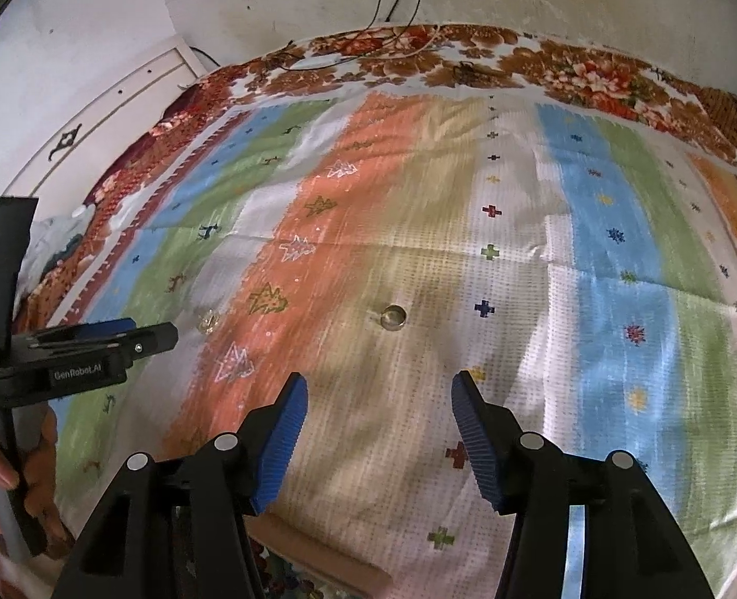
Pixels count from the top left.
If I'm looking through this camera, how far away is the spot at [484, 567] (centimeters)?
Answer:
Estimated at 13.4 centimeters.
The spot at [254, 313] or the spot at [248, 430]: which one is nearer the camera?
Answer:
The spot at [248, 430] is closer to the camera.
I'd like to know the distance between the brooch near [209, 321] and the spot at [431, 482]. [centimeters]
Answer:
About 24.3 centimeters, straight-line.
